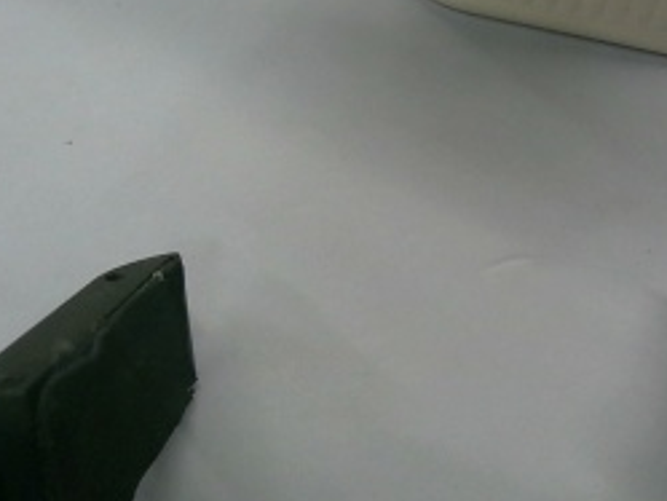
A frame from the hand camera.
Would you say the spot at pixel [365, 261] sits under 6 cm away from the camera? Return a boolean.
False
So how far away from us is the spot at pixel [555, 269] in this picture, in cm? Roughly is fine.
10 cm.
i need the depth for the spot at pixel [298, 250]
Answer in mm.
111 mm.
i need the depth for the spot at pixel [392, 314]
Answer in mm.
103 mm.
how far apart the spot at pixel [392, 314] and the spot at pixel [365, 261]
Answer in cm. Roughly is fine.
1 cm.
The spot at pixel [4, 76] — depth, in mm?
138 mm.
